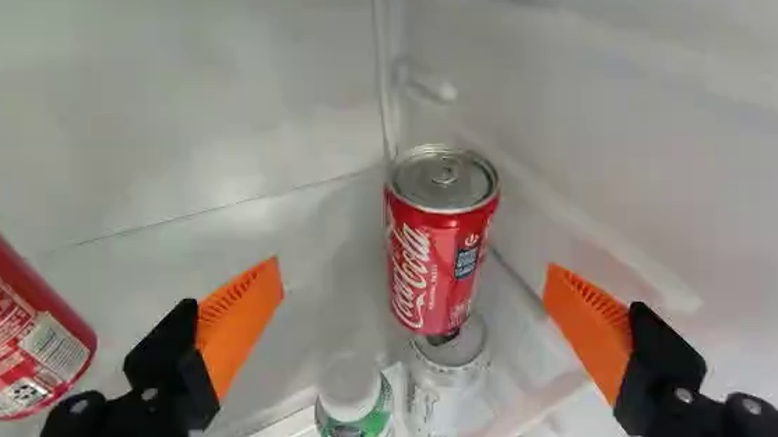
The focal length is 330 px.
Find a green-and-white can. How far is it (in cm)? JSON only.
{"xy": [355, 401], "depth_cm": 21.0}
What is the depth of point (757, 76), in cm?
9.9
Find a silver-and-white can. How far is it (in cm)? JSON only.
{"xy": [449, 363], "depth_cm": 21.1}
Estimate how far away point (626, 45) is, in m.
0.131
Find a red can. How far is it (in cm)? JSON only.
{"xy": [442, 189], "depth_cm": 15.3}
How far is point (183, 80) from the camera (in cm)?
24.7
